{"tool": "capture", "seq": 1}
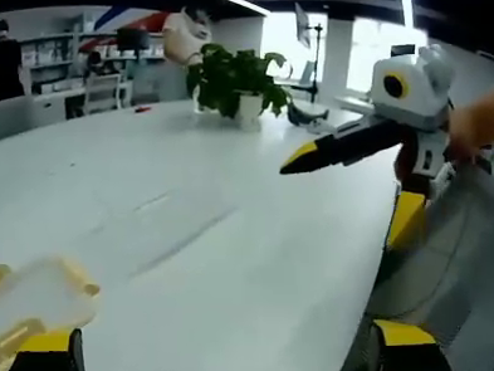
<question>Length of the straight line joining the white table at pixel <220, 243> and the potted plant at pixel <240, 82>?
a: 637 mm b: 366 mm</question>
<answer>a</answer>
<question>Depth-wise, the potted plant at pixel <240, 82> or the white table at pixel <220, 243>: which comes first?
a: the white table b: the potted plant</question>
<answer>a</answer>
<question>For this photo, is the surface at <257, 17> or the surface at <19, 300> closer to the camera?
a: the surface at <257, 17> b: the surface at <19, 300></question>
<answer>b</answer>
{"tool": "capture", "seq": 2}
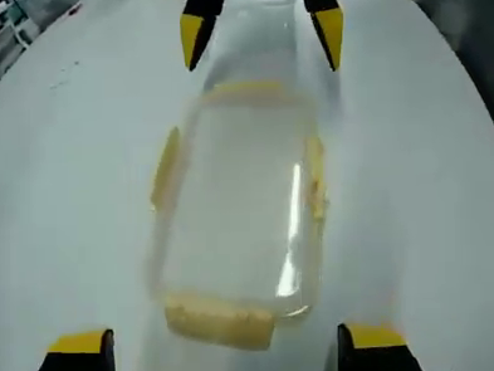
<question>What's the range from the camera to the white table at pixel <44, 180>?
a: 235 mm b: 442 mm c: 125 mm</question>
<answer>a</answer>
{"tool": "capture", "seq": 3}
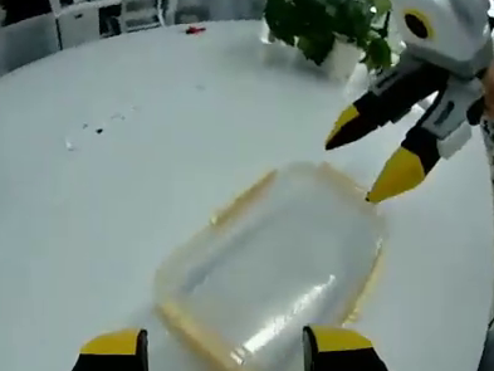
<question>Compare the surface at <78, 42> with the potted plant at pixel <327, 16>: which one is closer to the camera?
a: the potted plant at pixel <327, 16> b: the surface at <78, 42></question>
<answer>a</answer>
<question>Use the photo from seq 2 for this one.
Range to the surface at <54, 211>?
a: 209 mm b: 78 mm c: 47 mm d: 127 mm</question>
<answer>a</answer>
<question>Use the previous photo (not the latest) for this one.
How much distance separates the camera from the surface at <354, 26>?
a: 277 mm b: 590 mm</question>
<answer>a</answer>
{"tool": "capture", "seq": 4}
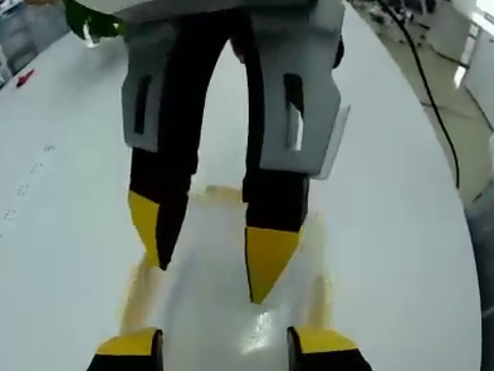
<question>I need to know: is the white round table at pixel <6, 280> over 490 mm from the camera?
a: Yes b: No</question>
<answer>b</answer>
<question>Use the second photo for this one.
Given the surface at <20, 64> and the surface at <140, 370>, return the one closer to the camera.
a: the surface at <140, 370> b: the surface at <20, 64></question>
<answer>a</answer>
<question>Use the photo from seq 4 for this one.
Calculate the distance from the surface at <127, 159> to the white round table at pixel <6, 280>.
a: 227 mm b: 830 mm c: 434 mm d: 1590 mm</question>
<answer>a</answer>
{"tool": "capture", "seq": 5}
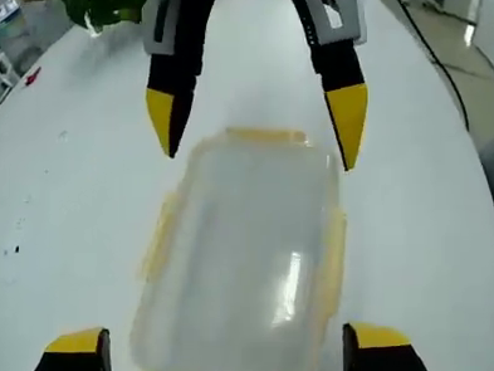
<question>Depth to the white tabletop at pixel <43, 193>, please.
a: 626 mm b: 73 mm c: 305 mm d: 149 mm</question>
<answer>c</answer>
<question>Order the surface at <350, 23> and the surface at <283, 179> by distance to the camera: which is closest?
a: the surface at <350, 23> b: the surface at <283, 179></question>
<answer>a</answer>
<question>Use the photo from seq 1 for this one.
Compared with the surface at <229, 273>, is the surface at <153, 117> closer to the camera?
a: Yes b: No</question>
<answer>b</answer>
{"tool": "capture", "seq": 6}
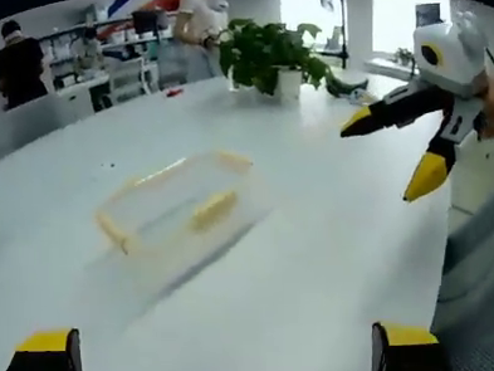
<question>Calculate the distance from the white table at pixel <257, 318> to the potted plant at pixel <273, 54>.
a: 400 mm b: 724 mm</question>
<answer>b</answer>
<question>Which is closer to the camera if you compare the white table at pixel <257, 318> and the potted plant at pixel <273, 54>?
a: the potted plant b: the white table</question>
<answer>b</answer>
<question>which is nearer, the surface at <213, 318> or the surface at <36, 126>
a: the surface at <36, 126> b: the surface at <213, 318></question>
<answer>b</answer>
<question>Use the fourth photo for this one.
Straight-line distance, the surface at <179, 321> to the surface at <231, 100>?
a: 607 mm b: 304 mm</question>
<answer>b</answer>
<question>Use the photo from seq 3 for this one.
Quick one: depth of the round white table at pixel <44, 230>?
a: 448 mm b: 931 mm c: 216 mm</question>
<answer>c</answer>
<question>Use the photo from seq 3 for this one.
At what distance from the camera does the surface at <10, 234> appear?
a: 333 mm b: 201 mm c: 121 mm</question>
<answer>b</answer>
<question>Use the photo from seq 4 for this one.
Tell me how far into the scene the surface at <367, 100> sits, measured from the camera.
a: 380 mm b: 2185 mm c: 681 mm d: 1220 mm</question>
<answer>a</answer>
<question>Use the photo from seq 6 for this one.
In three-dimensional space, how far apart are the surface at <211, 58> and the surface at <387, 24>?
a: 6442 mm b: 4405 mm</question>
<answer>b</answer>
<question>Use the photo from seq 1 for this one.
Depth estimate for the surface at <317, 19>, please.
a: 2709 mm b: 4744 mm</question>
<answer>b</answer>
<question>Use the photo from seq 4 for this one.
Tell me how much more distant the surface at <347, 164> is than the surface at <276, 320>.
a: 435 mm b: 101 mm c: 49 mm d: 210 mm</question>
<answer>b</answer>
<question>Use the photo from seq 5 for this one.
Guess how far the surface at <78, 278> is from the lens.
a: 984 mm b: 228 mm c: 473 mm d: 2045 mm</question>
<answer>b</answer>
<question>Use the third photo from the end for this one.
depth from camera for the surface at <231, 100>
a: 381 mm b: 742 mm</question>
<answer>a</answer>
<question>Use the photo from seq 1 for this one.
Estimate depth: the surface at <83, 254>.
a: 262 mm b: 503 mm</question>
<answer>a</answer>
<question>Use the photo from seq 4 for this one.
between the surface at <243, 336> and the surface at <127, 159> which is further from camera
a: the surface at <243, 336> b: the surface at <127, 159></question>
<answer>b</answer>
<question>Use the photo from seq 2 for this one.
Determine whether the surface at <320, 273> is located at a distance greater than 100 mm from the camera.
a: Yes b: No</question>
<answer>a</answer>
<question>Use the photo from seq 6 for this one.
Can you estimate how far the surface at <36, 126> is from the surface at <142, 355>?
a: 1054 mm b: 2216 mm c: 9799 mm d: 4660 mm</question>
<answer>a</answer>
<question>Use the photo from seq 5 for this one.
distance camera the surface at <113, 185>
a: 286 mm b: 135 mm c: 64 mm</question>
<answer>a</answer>
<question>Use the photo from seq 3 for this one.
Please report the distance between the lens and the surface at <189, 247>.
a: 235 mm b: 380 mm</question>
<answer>a</answer>
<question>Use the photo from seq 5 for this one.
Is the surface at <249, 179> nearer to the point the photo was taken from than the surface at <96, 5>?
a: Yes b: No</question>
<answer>a</answer>
